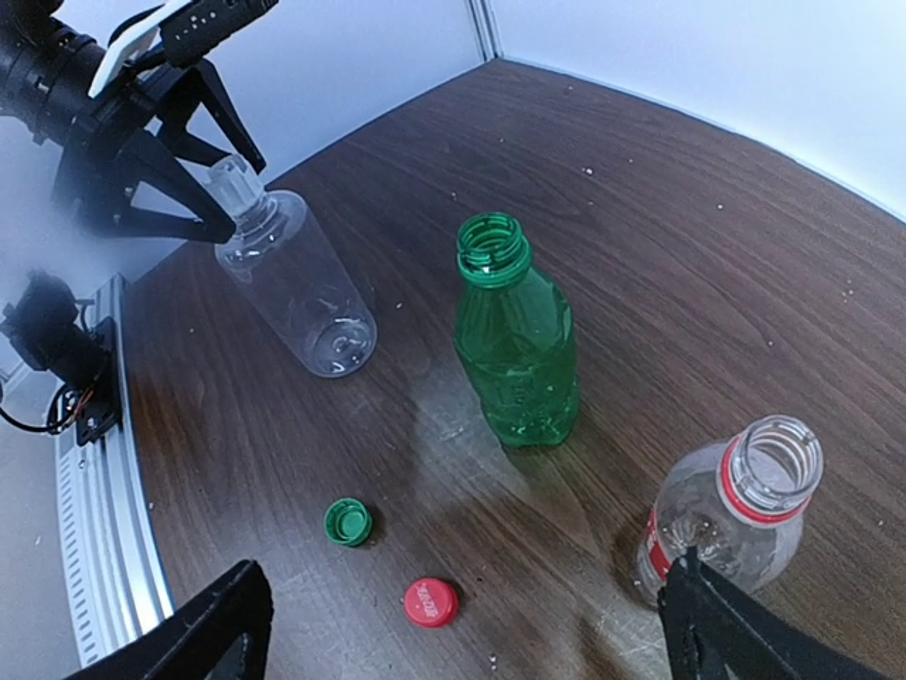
Question: If the picture loses rows of pixels from its bottom, does the green bottle at (514, 325) outlast the white cap at (234, 184)?
Answer: no

Question: From which side of the photo should a sideways-moving cover start so that the white cap at (234, 184) stays visible longer than the green bottle at (514, 325), left or right?
Answer: right

Question: If the white cap at (234, 184) were nudged slightly to the right in the image, would the gap between it and the green bottle at (514, 325) in the photo shrink?
Answer: yes

